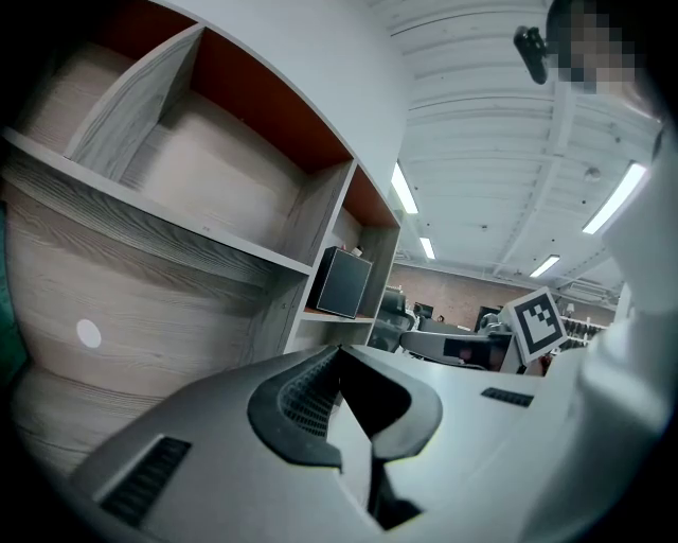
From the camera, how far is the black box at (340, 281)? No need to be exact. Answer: 0.28 m
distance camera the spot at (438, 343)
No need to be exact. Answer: 0.15 m
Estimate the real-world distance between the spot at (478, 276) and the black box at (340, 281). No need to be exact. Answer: 4.99 m
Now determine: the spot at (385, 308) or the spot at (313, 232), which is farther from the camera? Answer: the spot at (385, 308)
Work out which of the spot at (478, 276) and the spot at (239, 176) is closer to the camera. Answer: the spot at (239, 176)
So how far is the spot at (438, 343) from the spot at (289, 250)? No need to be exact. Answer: 0.26 m
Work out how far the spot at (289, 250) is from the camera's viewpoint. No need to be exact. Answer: 0.27 m
